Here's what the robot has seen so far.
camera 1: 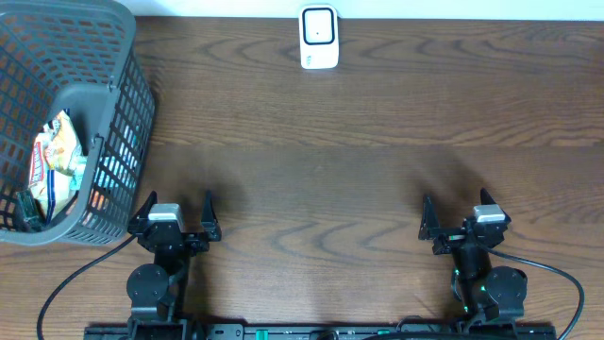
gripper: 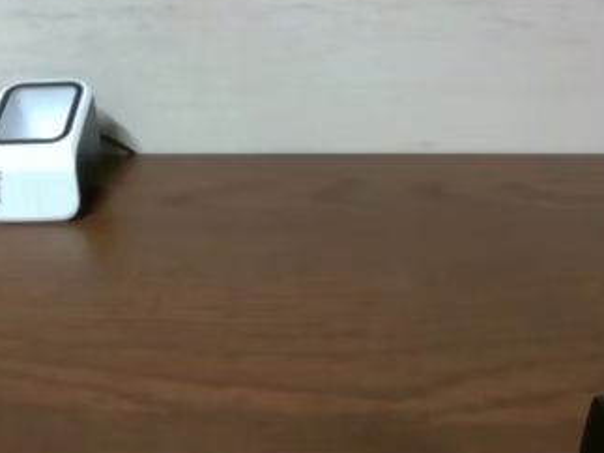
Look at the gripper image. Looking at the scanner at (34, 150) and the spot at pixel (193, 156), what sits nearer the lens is the scanner at (34, 150).
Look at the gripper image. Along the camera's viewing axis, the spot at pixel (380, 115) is 59.5 cm out.
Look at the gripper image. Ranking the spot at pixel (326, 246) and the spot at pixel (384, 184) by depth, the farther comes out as the spot at pixel (384, 184).
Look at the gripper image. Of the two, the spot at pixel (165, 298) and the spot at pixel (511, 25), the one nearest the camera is the spot at pixel (165, 298).
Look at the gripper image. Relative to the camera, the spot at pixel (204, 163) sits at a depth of 59.2 cm.
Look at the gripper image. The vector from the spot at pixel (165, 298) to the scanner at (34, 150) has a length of 17.3 cm.
